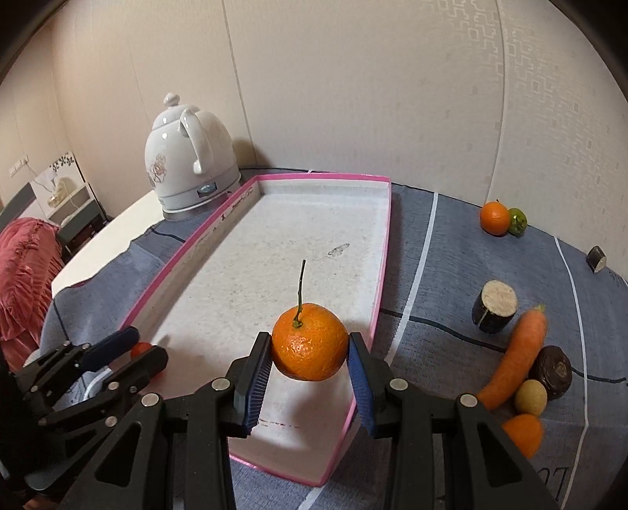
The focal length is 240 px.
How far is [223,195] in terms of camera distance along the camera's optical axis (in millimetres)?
335

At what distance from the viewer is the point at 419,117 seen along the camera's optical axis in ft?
0.737

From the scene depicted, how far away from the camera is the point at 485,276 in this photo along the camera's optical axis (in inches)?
7.05

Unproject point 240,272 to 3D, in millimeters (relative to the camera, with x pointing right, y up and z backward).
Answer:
(-66, 2, -222)

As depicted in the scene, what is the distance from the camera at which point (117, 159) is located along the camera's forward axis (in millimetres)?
723

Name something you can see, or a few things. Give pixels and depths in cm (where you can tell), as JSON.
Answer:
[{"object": "stemmed mandarin", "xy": [309, 347], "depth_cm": 10.1}, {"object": "white kettle", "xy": [192, 164]}, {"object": "cut dark cylinder", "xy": [495, 312], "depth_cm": 13.0}, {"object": "tomato", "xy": [140, 348]}, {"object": "pink-rimmed white tray", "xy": [382, 250]}, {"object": "yellow fruit", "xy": [530, 397]}]

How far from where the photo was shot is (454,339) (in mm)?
146

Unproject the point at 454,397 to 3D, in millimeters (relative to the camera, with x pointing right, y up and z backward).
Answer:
(91, -77, -118)

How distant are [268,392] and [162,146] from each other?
0.327 m

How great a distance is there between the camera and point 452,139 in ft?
0.724

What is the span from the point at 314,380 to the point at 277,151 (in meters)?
0.375

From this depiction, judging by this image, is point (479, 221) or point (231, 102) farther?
point (231, 102)

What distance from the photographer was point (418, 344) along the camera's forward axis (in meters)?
0.149

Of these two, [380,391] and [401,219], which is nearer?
[380,391]

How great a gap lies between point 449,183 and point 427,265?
0.495 feet

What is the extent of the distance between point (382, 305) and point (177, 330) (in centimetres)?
17.1

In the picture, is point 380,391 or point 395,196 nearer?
point 380,391

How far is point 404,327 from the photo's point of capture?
0.525 feet
